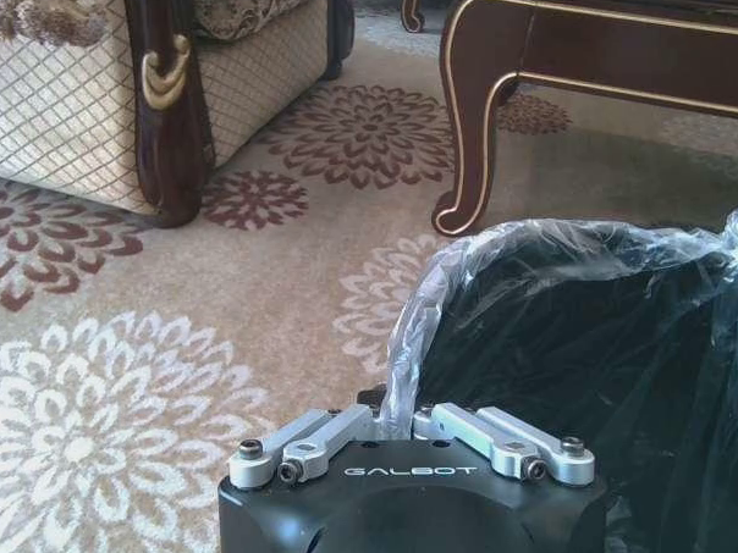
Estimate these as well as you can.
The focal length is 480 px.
range the curved table leg @ (466, 136) to the spot at (684, 178) (m): 0.700
range the spot at (122, 385) to the spot at (113, 385) (m): 0.013
range the spot at (275, 87) to the spot at (624, 194) (m): 0.832
range the spot at (82, 200) to the spot at (98, 375) (m): 0.443
viewer distance to the curved table leg @ (466, 136) (m): 0.796
the spot at (624, 194) depth value (m): 1.082
the spot at (684, 178) depth value (m): 1.155
